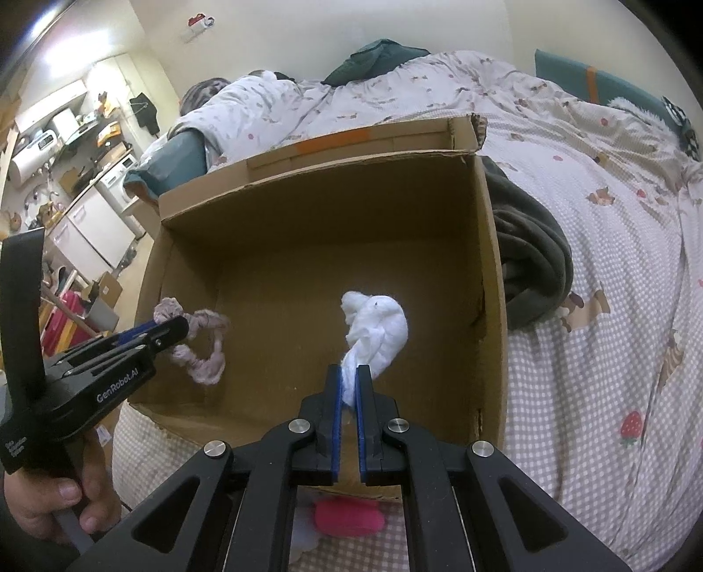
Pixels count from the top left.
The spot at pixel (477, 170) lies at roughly 12.3 cm from the camera.
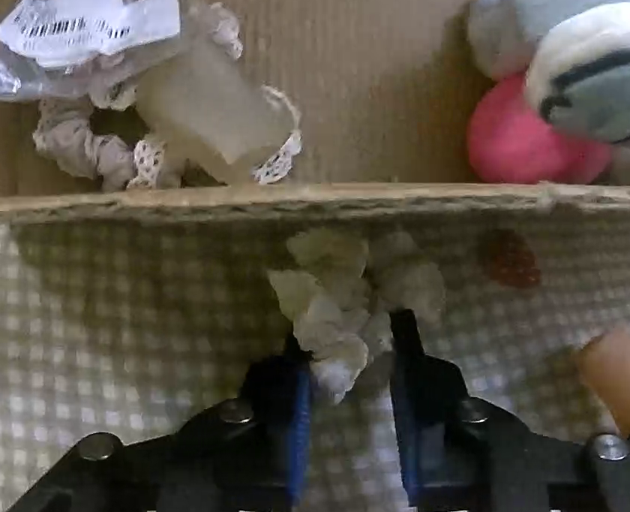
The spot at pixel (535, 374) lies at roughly 13.0 cm from the camera.
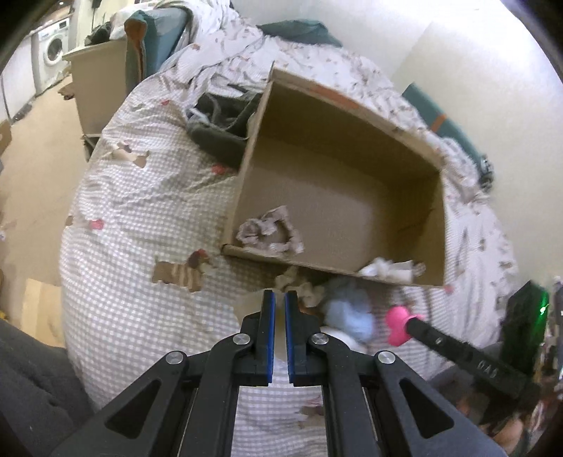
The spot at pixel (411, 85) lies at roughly 104.6 cm from the camera.
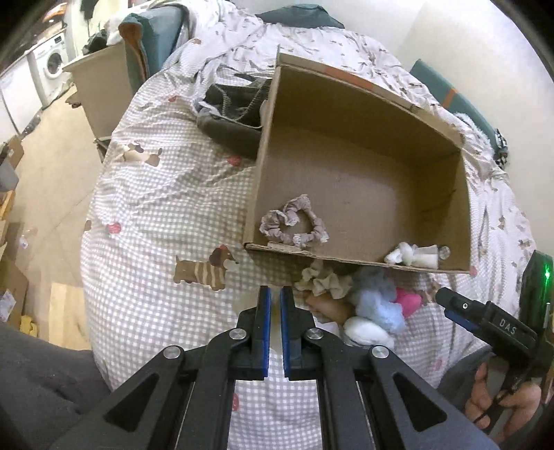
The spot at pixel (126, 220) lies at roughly 21.5 cm from the camera.
